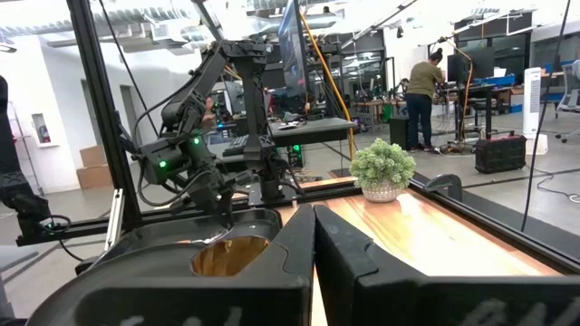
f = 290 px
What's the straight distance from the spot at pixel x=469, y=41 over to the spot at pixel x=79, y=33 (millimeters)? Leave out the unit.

5642

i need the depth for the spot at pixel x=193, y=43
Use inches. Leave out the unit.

188.3

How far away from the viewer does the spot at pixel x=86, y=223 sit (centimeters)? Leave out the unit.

76.7

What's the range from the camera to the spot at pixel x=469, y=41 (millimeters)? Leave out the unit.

4754

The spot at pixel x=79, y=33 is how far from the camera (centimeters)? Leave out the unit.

64.4

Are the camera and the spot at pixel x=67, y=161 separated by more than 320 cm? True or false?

True.

